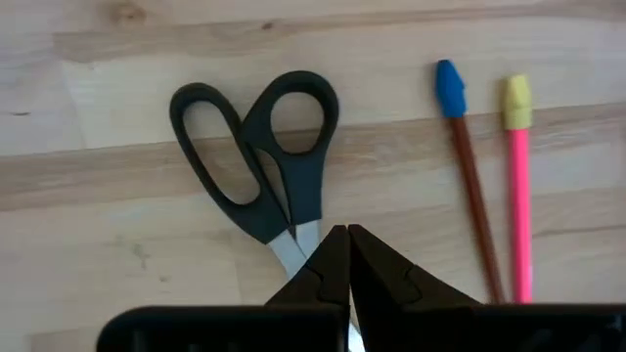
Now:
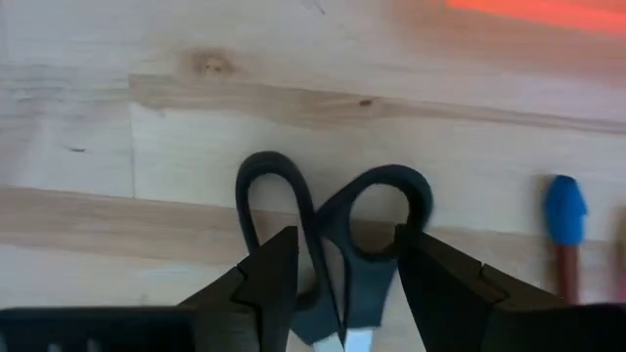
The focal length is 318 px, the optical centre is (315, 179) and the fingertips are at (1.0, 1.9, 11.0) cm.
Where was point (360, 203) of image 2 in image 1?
[282, 115]
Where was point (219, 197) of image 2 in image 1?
[161, 133]
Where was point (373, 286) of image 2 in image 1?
[307, 183]
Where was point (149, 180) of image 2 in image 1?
[94, 130]
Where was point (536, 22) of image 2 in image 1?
out of view
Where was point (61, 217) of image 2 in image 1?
[24, 179]
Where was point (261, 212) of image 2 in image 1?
[200, 140]
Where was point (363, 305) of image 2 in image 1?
[303, 201]
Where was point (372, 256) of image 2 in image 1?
[297, 155]
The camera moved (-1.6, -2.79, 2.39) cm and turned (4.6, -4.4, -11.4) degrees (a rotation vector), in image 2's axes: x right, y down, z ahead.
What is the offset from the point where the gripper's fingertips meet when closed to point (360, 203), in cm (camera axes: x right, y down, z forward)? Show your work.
Same point in image 1: (282, 115)
Lens distortion: small
Without the rotation = (282, 115) rotated by (-4.6, 4.4, 11.4) degrees = (317, 138)
Parallax in y = 138 - 203 = -65 px
Pixels from centre = 138 - 179 = -41 px
Depth = (focal length * move down - pixels from centre * move ahead) / parallax = (318 * (-2.79) - (-41) * 2.39) / (-65) = (-887.22 - (-97.99)) / (-65) = -789.23 / (-65) = 12.1 cm
Right of the camera = (x - centre x) * depth / focal length = (360 - 315) * 12.1 / 318 = 1.7 cm
Down from the camera = (y - centre y) * depth / focal length = (203 - 179) * 12.1 / 318 = 0.9 cm
Offset = (right, down, depth) - fingertips = (1.7, 0.9, 12.1) - (1.0, 1.9, 11.0) = (0.7, -1.0, 1.1) cm
Would closing now pinch that exact spot? maybe
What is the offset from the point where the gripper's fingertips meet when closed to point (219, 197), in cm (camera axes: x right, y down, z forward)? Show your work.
Same point in image 1: (161, 133)
Lens distortion: small
Without the rotation = (161, 133) rotated by (-4.6, 4.4, 11.4) degrees = (201, 134)
Parallax in y = 134 - 197 = -63 px
Pixels from centre = 134 - 179 = -45 px
Depth = (focal length * move down - pixels from centre * move ahead) / parallax = (318 * (-2.79) - (-45) * 2.39) / (-63) = (-887.22 - (-107.55)) / (-63) = -779.67 / (-63) = 12.4 cm
Right of the camera = (x - centre x) * depth / focal length = (219 - 315) * 12.4 / 318 = -3.7 cm
Down from the camera = (y - centre y) * depth / focal length = (197 - 179) * 12.4 / 318 = 0.7 cm
Offset = (right, down, depth) - fingertips = (-3.7, 0.7, 12.4) - (1.0, 1.9, 11.0) = (-4.7, -1.2, 1.4) cm
Would closing now pinch that exact spot? no
